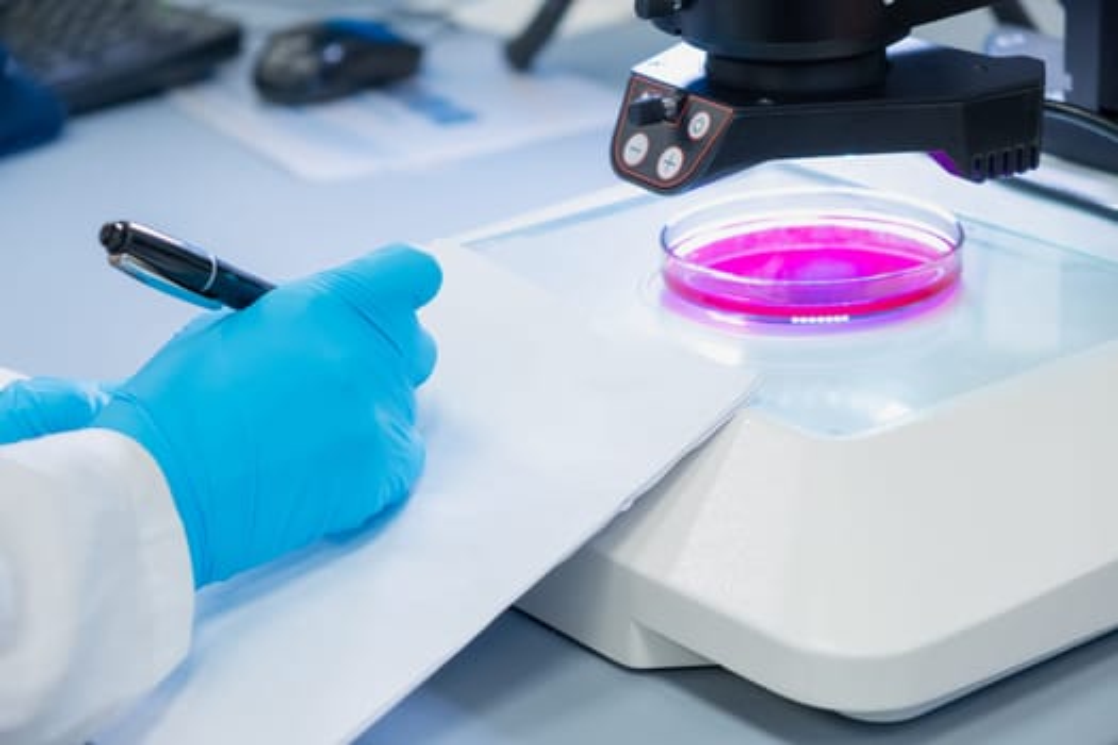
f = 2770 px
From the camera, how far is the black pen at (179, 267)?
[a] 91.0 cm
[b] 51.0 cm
[a]
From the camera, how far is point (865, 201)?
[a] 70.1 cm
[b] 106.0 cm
[b]
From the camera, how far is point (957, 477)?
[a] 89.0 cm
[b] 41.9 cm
[a]
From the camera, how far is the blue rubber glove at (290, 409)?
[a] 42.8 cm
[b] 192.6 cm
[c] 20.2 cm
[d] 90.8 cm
[d]
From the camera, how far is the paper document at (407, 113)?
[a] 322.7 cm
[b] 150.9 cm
[b]
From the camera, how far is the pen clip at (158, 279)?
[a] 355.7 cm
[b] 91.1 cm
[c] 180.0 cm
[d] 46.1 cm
[b]
